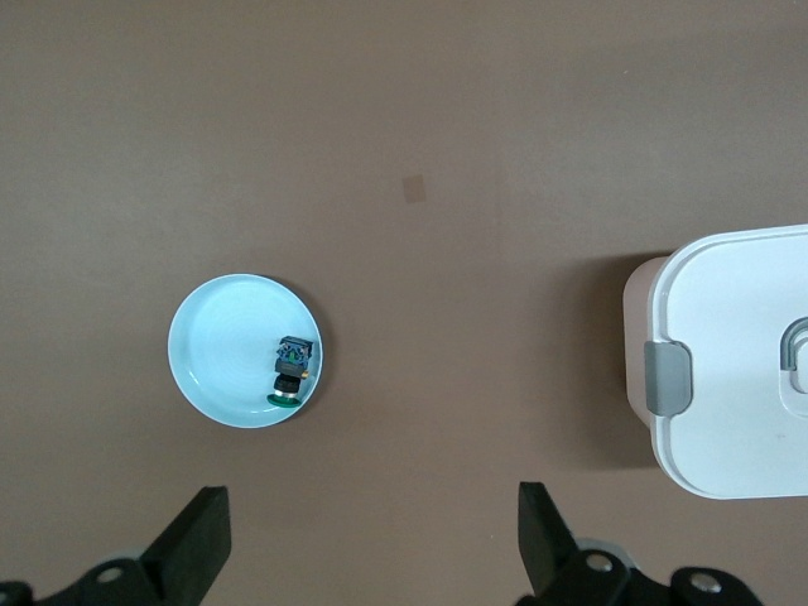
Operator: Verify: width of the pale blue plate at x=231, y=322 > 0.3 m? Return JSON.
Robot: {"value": false}
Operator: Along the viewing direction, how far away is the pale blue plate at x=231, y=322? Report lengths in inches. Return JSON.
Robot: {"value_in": 23.0}
